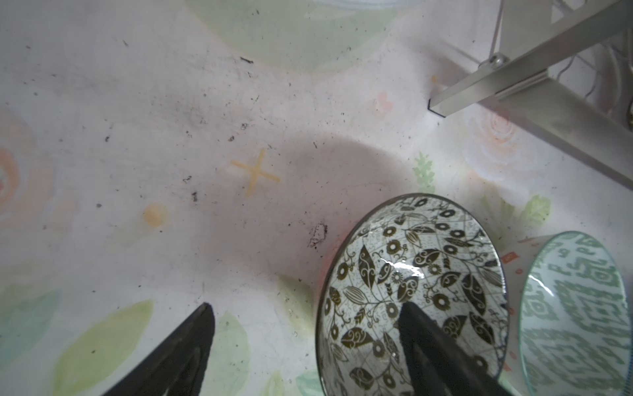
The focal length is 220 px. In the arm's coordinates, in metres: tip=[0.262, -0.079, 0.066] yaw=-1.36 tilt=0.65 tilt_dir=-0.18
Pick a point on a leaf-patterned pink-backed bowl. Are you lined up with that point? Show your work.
Leaf-patterned pink-backed bowl: pixel (418, 253)
Where the gripper would land, going straight down: (282, 283)
Error right in the picture: about 0.094 m
Error up in the picture: about 0.017 m
Picture right, in the arm's axes = (cos(yaw), sin(yaw)) = (cos(-1.36), sin(-1.36)) = (0.209, -0.978)
Picture up, in the arm's axes = (-sin(yaw), cos(yaw)) = (0.978, 0.209)
Move = error right * picture right + error up * picture up = 0.094 * (0.209, -0.978) + 0.017 * (0.978, 0.209) = (0.036, -0.088) m
New position = tip + move = (0.262, -0.079) + (0.036, -0.088) = (0.298, -0.167) m
Length of the move = sqrt(0.036^2 + (-0.088)^2) = 0.095 m
Lined up (within 0.02 m)? 0.095 >= 0.02, so no
